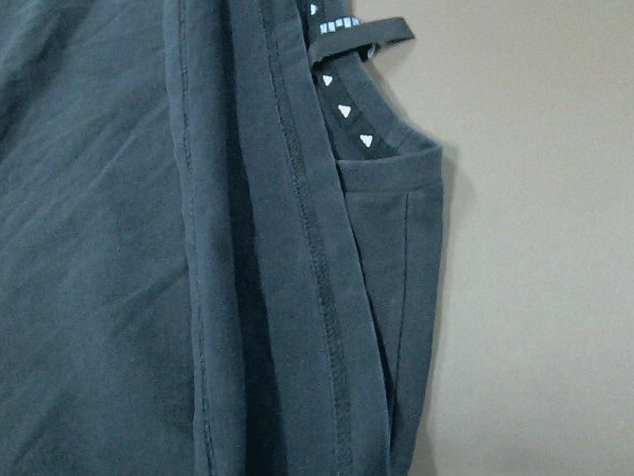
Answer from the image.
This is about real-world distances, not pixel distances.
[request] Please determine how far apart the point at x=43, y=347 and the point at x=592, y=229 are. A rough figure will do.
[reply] 0.26 metres
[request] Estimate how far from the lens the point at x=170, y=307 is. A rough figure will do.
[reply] 0.23 metres
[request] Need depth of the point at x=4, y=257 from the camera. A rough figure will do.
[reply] 0.27 metres
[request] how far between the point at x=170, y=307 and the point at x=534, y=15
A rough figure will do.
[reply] 0.22 metres
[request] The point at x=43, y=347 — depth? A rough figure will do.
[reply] 0.25 metres
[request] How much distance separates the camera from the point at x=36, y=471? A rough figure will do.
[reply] 0.23 metres
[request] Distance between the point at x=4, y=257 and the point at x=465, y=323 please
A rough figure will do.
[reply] 0.25 metres
